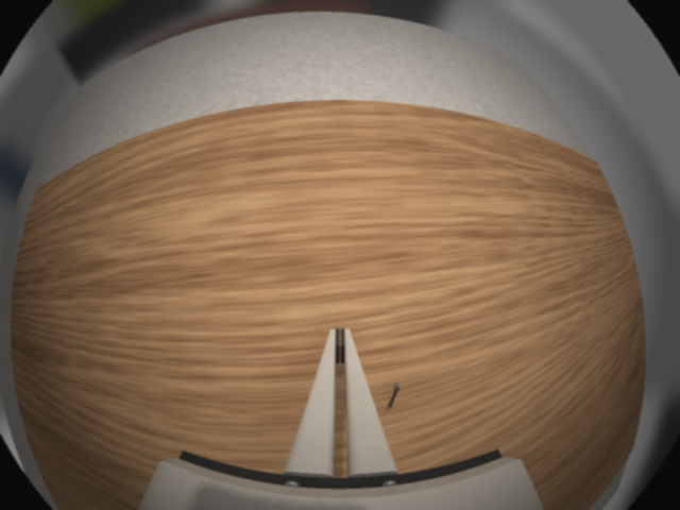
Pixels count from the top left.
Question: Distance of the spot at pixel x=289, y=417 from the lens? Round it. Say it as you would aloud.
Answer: Fifteen centimetres.

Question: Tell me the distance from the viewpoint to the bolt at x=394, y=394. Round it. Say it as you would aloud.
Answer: Sixteen centimetres.

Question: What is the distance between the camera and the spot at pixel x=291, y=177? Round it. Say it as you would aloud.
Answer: Twenty-one centimetres.

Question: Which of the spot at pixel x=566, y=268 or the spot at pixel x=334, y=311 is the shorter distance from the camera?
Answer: The spot at pixel x=334, y=311.

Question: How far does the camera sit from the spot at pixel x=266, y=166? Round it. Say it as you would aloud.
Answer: Twenty-one centimetres.

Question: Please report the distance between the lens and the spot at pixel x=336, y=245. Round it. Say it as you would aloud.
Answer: Nineteen centimetres.

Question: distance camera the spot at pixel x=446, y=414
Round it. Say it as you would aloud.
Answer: Sixteen centimetres.

